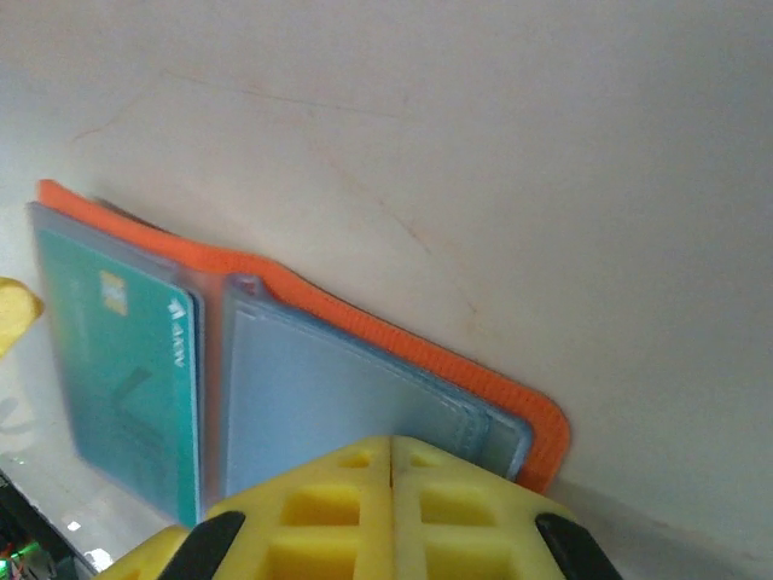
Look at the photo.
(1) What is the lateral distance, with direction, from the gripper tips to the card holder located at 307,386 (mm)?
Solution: left by 18 mm
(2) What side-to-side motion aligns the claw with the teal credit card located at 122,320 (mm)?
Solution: left by 70 mm
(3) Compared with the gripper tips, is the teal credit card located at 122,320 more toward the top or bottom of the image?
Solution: top
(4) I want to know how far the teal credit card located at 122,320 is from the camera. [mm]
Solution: 123 mm
